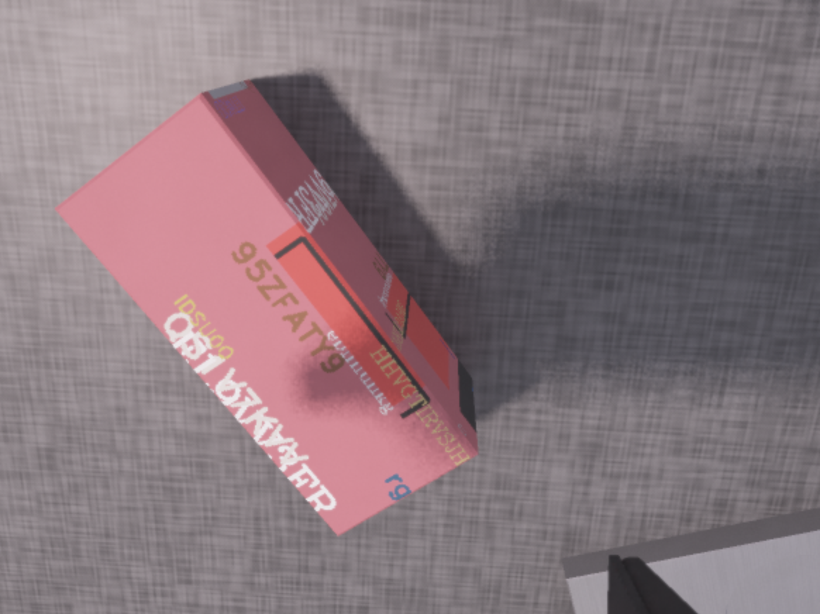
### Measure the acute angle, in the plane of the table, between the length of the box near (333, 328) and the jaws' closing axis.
approx. 56°

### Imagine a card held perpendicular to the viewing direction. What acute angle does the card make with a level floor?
approx. 20°

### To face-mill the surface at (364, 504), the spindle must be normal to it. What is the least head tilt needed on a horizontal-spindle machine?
approx. 90°

